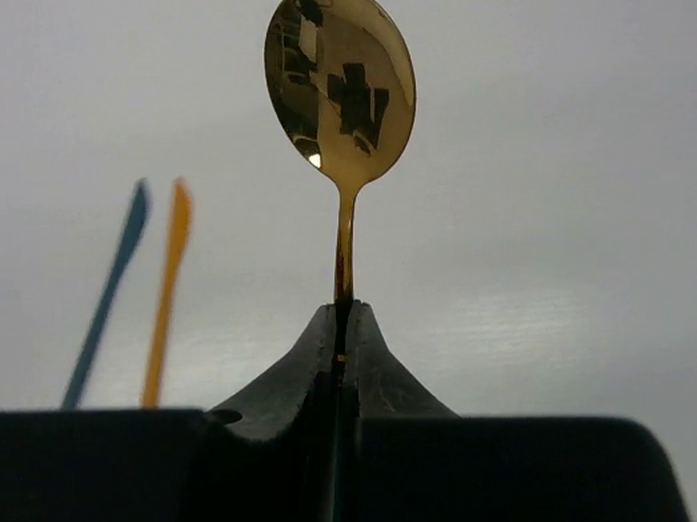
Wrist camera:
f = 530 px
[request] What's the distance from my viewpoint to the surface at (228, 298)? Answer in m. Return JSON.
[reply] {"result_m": 0.34}
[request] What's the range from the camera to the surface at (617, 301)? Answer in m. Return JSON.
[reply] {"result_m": 0.33}
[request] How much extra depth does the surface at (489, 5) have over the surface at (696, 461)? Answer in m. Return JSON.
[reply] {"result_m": 0.07}
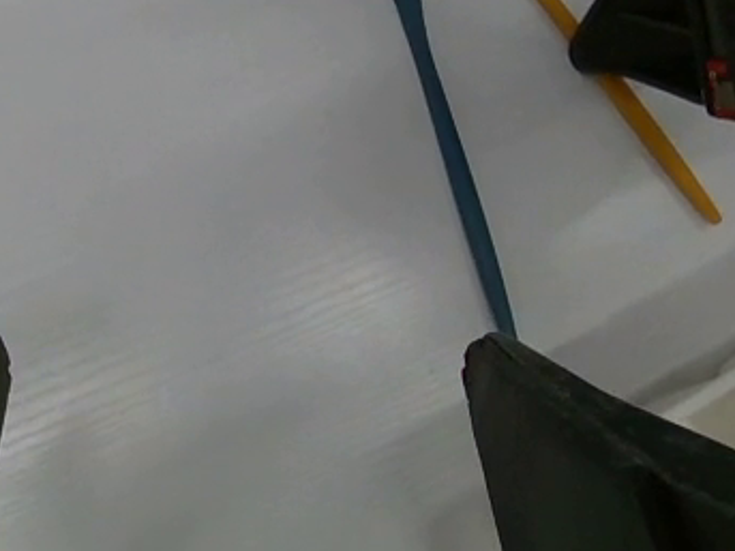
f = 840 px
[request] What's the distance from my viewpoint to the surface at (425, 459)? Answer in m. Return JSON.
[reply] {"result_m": 0.29}
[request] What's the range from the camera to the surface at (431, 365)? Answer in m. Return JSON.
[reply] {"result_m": 0.30}
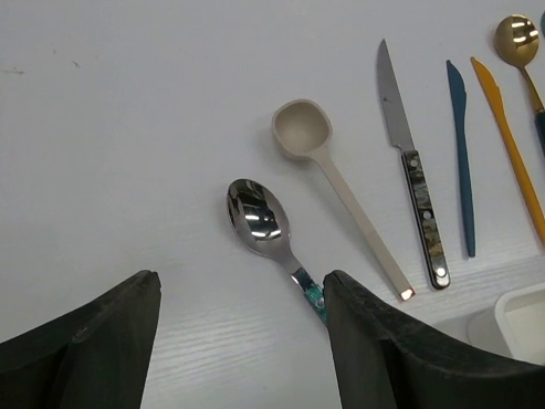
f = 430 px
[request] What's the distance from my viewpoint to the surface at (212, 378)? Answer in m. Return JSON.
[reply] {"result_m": 0.30}
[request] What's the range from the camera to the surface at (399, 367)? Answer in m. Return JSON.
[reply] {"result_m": 0.07}
